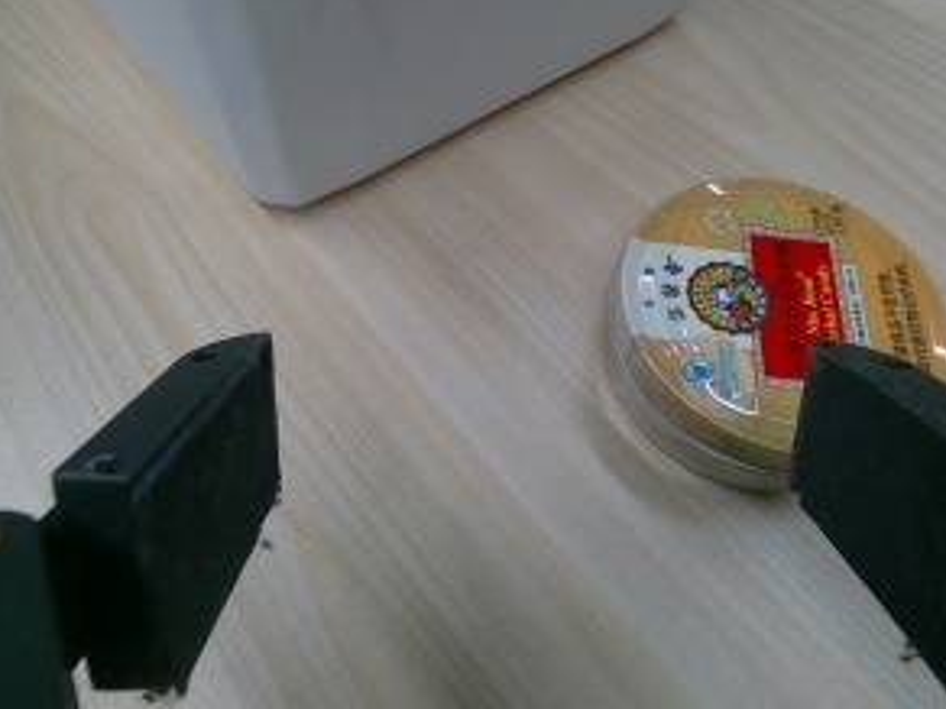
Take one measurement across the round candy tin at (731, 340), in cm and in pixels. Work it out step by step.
Actual span ≈ 7.3 cm
Endpoints: (628, 412), (889, 231)
Span in the image = sqrt((889 - 628)^2 + (412 - 231)^2) = 318 px
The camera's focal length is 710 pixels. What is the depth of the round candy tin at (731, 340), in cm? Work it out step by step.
Distance = focal length * actual span / span in the image = 710 * 7.3 / 318 = 16.3 cm
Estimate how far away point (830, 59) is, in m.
0.231
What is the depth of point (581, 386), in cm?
16.5
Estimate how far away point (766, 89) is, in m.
0.222
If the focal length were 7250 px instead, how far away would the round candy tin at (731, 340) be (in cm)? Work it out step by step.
Distance = focal length * actual span / span in the image = 7250 * 7.3 / 318 = 166.4 cm
